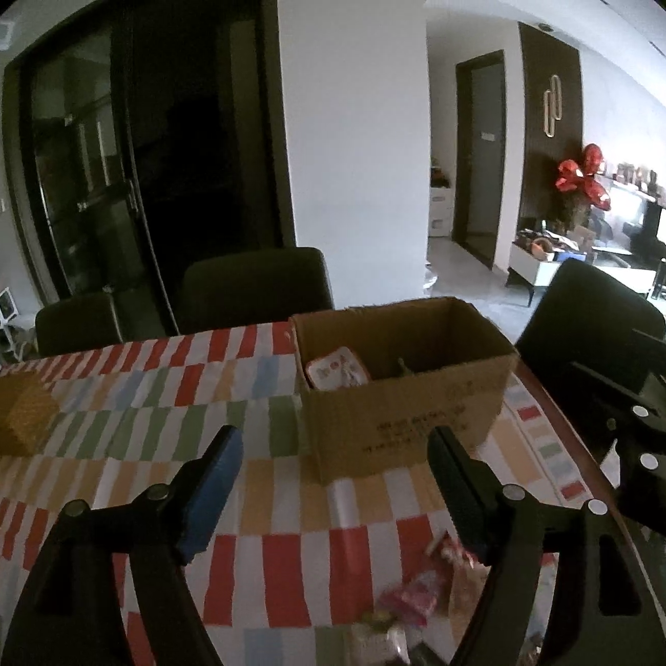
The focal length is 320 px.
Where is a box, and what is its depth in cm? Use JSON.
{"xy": [406, 390], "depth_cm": 28.7}
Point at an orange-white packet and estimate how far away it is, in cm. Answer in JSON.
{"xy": [339, 370], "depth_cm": 41.9}
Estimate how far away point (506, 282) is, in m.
2.375
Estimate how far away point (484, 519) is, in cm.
6.8
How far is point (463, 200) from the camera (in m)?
3.038
